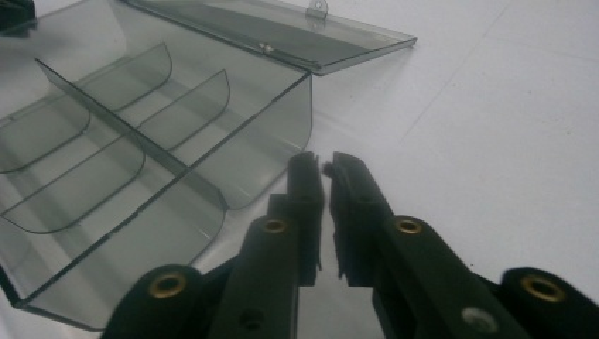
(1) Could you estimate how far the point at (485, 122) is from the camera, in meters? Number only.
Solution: 0.17
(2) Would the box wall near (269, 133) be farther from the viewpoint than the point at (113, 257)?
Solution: Yes.
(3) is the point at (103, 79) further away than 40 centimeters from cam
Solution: No.
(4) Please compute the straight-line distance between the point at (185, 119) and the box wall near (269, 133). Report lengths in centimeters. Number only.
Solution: 7
